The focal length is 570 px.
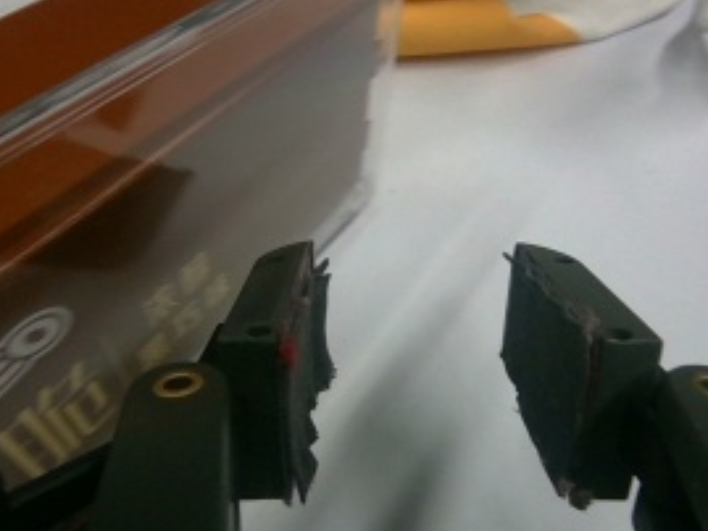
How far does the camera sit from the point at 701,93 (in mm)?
212

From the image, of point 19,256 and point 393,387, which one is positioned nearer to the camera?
point 19,256

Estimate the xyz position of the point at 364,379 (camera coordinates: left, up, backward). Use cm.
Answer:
(-0.3, -2.7, -13.4)

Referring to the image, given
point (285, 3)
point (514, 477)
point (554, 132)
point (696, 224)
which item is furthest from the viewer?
point (554, 132)

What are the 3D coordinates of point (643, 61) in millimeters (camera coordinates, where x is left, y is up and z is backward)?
(-113, 80, -221)

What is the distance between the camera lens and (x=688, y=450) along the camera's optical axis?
0.060 metres

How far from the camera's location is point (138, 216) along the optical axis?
0.290 feet

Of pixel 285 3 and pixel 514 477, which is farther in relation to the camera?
pixel 514 477

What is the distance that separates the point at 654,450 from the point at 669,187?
0.452 ft

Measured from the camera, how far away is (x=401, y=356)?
13.9 cm

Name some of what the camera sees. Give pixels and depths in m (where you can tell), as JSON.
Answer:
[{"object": "pale blue-white table cover", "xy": [648, 180], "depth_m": 0.183}, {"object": "clear plastic tray", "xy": [103, 208]}]

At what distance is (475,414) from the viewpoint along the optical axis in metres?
0.131

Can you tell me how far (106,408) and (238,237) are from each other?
0.131 feet

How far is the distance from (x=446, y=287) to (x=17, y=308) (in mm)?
103

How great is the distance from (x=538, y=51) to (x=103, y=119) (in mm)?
189

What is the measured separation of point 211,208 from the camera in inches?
4.09

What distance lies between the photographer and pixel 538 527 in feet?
0.382

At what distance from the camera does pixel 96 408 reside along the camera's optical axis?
0.099m
